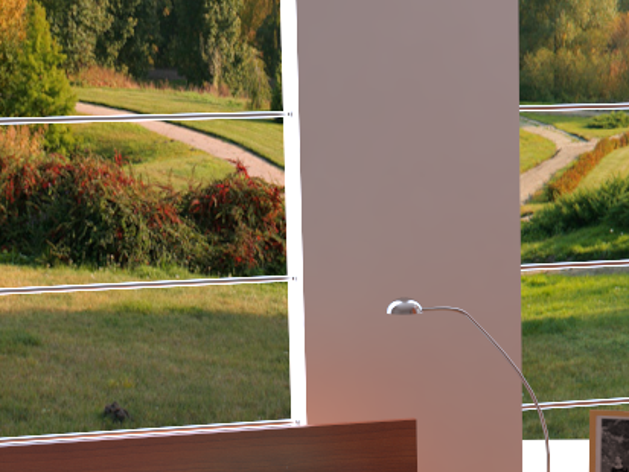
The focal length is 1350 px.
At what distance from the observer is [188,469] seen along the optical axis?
2.74 metres

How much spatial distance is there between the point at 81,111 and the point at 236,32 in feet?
2.12

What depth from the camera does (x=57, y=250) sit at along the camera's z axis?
16.3ft

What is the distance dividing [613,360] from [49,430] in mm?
2143

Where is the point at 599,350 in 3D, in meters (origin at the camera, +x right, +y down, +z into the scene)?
(1.08, 0.44, 5.15)

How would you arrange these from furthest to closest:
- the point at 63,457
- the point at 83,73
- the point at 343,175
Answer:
the point at 83,73, the point at 343,175, the point at 63,457

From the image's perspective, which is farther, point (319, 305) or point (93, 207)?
point (93, 207)

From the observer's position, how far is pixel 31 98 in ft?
16.1

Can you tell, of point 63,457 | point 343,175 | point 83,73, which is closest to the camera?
point 63,457

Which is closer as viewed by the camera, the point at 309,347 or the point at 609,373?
the point at 309,347

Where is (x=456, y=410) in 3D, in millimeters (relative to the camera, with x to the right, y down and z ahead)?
(326, 403, 3115)

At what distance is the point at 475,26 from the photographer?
306 cm

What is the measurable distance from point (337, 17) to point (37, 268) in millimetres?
2308

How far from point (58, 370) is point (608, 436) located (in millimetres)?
2822

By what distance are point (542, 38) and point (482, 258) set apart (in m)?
2.18

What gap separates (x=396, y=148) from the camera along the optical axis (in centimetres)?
304

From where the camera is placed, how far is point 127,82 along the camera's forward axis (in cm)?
498

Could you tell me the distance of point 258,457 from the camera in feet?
9.09

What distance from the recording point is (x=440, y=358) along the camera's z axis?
310 centimetres

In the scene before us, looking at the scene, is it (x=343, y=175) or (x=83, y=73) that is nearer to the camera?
(x=343, y=175)

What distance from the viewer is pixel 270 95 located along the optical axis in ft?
16.6

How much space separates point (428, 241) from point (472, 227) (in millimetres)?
108

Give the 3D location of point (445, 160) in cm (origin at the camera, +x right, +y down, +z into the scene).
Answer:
(30, -17, 307)
